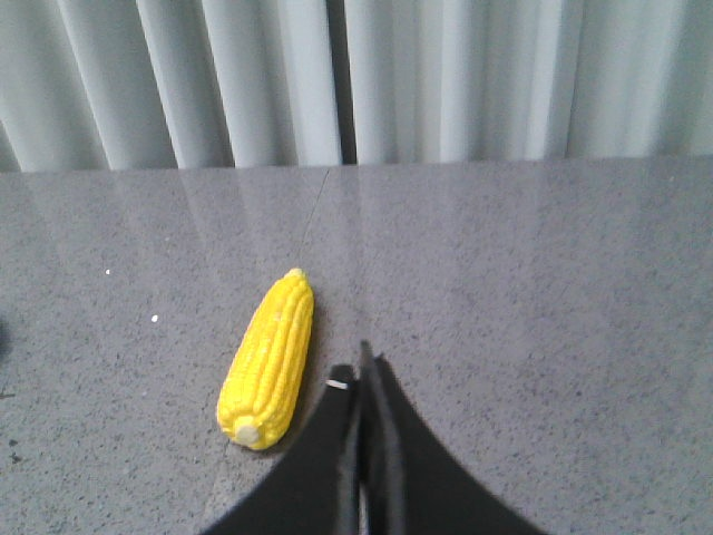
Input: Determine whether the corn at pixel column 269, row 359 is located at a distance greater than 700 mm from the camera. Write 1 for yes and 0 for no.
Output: 0
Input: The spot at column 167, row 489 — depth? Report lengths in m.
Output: Around 0.343 m.
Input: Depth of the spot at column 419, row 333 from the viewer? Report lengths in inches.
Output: I'd estimate 17.7 in.
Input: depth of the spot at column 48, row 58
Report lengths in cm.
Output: I'd say 75.9 cm.
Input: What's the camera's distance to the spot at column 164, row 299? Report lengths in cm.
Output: 51.6 cm from the camera.
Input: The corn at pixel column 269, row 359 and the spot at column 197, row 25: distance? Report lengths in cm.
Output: Somewhere around 53.3 cm.
